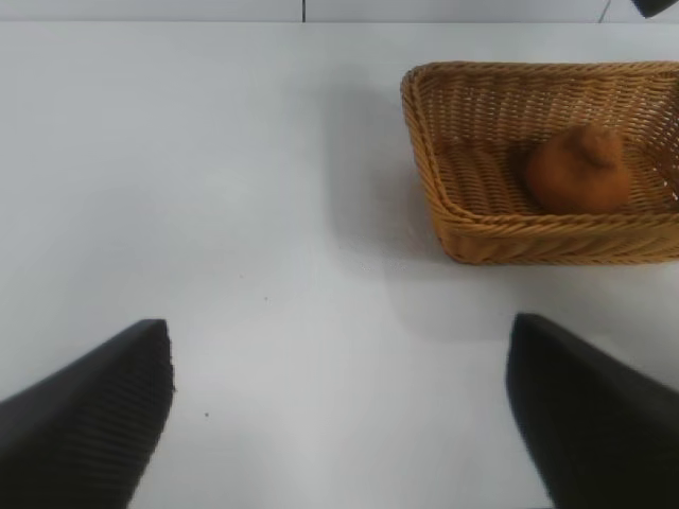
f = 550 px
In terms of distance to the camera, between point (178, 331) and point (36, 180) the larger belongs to point (36, 180).
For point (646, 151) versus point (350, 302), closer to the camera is point (350, 302).
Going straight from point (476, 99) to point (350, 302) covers 22.1 cm.
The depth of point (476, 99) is 49.5 cm.
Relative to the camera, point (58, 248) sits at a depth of 43.5 cm.
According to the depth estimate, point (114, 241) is 44.4 cm from the camera.
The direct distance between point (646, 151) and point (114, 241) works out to 48.9 cm.
